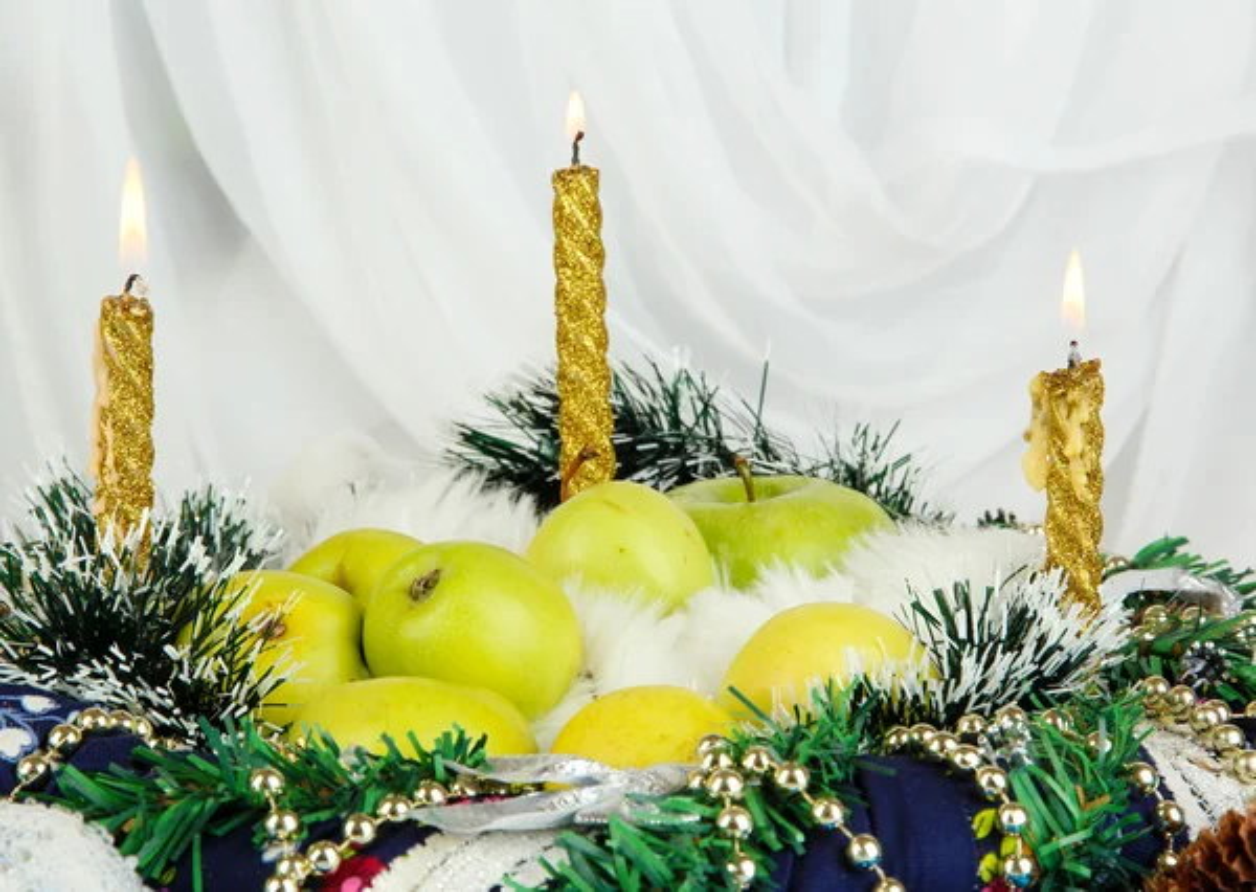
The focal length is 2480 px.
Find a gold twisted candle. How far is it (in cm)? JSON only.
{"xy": [582, 321], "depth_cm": 94.0}
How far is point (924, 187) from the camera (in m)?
1.404
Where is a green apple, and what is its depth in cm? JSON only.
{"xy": [413, 717], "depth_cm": 73.9}
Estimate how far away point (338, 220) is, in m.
1.356
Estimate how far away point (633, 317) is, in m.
1.402
